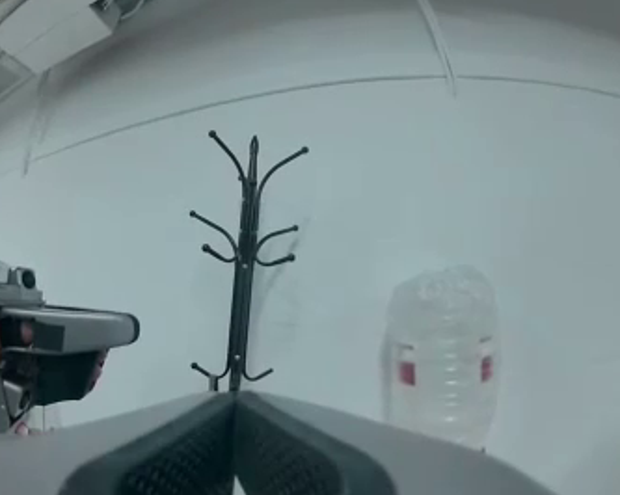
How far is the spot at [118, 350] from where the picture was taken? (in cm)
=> 96.7 cm
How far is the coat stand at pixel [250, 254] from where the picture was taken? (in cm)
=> 76.0 cm
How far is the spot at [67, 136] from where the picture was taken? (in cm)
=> 133.2 cm
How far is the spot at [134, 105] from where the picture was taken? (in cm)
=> 127.6 cm
